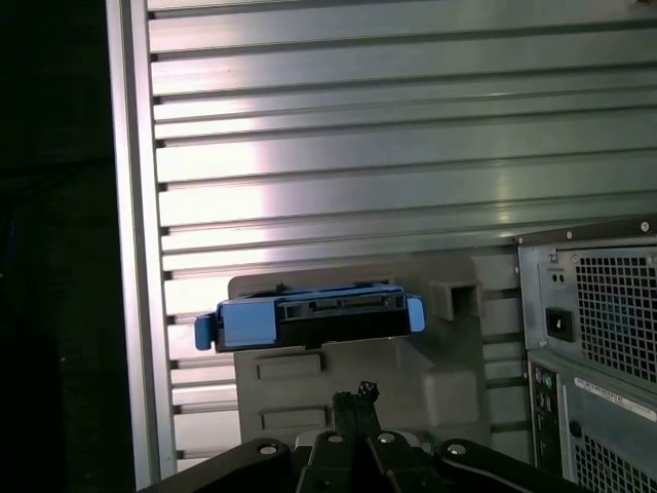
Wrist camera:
In camera coordinates, the disk at (308, 317) has a depth of 208 mm.
Measured from the camera, the spot at (504, 408) is 360 mm away.
The actual distance between the spot at (504, 408) and the disk at (308, 317) is close to 249 mm.
The spot at (68, 222) sits 1161 mm from the camera.
Along the camera's viewing axis, the spot at (189, 356) is 360 mm out.
The picture puts the spot at (72, 276) at a depth of 1156 mm.
The depth of the spot at (547, 464) is 331 mm.
